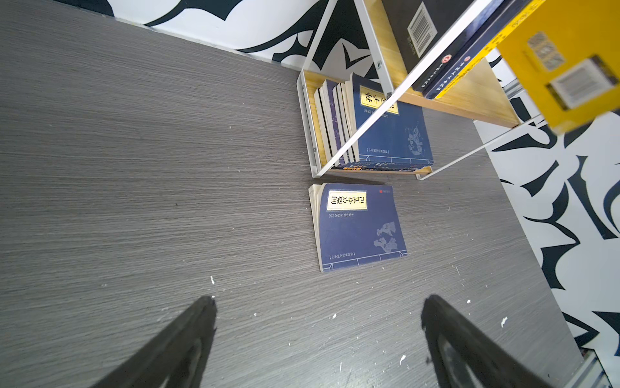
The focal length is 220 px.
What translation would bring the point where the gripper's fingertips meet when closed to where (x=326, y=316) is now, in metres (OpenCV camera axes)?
(0.012, 0.125, 0.218)

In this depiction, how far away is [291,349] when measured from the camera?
27.8 cm

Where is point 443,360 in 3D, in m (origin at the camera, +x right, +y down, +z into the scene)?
(0.045, 0.059, 0.078)

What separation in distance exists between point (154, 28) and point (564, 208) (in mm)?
1079

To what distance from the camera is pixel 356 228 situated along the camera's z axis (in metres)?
0.378

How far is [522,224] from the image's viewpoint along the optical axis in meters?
0.717

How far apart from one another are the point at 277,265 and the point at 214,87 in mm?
293

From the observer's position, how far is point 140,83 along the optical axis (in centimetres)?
31.4

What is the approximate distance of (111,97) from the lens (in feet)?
0.954

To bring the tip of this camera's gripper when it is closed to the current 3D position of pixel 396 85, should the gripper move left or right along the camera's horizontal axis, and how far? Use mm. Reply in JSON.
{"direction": "right", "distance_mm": 80}

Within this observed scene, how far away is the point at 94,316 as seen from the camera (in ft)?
0.703

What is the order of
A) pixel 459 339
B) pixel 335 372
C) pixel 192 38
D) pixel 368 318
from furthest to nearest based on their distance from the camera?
1. pixel 192 38
2. pixel 368 318
3. pixel 335 372
4. pixel 459 339

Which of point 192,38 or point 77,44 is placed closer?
point 77,44

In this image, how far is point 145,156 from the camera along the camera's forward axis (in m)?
0.283

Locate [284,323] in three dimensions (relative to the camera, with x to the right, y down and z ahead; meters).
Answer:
(-0.045, 0.170, 0.285)

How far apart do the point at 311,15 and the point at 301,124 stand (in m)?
0.198

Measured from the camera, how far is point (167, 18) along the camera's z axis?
37.2 centimetres

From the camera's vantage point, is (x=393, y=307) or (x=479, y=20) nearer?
(x=479, y=20)

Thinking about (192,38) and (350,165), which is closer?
(350,165)

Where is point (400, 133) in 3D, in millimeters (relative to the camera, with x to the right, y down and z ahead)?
(146, -85, 383)

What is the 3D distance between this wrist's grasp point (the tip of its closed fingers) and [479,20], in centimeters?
22.7

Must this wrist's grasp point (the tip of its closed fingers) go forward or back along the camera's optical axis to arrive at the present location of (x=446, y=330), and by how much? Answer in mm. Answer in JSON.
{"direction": "back", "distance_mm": 20}

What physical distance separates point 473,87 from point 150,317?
494mm

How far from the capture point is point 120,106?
0.292 metres

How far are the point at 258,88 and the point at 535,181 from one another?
0.865 m

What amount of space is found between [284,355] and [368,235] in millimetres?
209

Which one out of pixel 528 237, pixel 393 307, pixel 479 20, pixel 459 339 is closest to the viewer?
pixel 459 339
